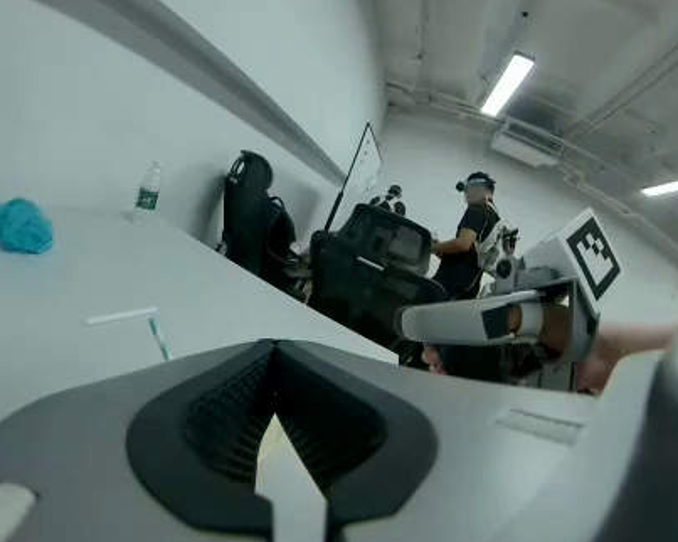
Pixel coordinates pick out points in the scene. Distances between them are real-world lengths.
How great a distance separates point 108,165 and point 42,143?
0.878 feet

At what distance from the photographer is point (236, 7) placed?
644mm

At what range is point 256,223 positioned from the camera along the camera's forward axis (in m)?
1.191

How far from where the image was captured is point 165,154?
86.7 cm

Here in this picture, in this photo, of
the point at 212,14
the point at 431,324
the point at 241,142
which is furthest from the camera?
the point at 241,142

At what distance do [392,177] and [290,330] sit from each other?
13.606ft

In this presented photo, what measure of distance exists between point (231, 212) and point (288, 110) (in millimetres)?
770

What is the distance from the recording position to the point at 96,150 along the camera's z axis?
0.563m

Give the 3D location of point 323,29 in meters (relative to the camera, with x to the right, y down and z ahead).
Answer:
(0.000, -1.641, 1.292)

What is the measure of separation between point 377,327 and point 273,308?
1.715 ft

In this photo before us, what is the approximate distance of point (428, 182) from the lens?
4137 millimetres

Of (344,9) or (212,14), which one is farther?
(344,9)

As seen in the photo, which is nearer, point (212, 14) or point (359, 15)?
point (212, 14)

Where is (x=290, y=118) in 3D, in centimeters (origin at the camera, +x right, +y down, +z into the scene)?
(-28.6, -100.8, 147.1)

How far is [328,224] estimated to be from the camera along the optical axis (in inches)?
75.61

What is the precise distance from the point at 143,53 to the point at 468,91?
4041mm

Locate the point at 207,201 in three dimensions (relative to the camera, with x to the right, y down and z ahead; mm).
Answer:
(-747, -393, 1285)

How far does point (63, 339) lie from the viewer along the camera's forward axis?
0.213 meters

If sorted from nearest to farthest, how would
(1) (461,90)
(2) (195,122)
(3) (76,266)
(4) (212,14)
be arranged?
(3) (76,266), (4) (212,14), (2) (195,122), (1) (461,90)

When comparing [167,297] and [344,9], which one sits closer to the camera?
[167,297]

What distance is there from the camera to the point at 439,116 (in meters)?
3.940

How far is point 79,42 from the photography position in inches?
12.11

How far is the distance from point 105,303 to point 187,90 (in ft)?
3.358
